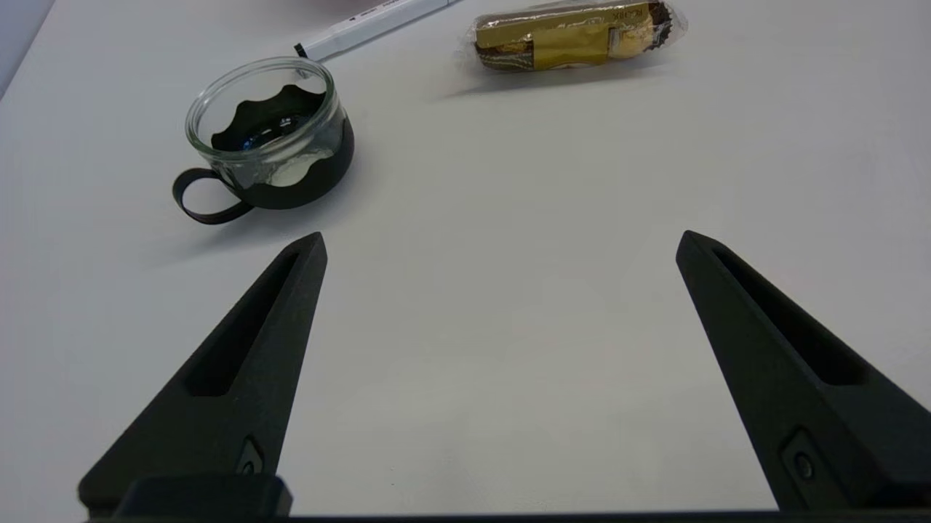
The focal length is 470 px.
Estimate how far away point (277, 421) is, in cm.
8.6
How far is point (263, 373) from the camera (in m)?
0.08
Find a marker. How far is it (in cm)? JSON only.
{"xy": [371, 27], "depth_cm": 34.4}
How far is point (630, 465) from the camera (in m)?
0.17
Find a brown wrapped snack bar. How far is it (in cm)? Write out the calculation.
Position in the image: (572, 35)
Endpoints: (473, 44), (672, 23)
Apparent size = sqrt((672 - 473)^2 + (44 - 23)^2) = 200 px
Physical size ≈ 11.6 cm
Depth = focal length * physical size / apparent size = 470 * 11.6 / 200 = 27.3 cm
